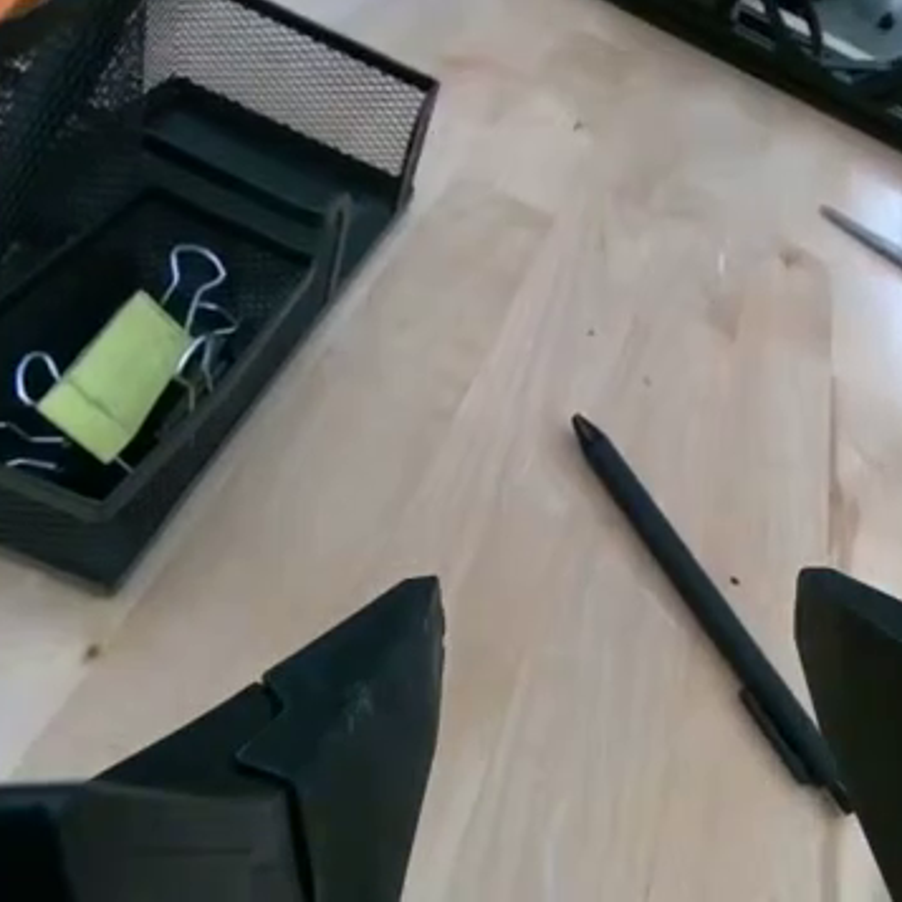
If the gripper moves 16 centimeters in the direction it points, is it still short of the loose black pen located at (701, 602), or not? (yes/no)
no

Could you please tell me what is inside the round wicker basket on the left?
The container on the left is actually a black mesh tray with straight sides, and it holds a yellow-green binder clip along with some other metal wire pieces.

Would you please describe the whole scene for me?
A light wooden tabletop is seen from above, with a black pen lying on it between two dark gripper fingers at the bottom. On the left is a black mesh organizer holding a yellow-green binder clip and some metal wire loops. Part of a thin grey object is at the right edge, and a dark container is partly visible in the top right corner.

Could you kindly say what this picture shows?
It shows a gripper's view of a wooden desk with a black pen, a black mesh organizer holding a yellow-green binder clip, and a few partly visible items near the edges.

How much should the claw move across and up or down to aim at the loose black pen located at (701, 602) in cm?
right 3.8 centimeters; down 7.0 centimeters

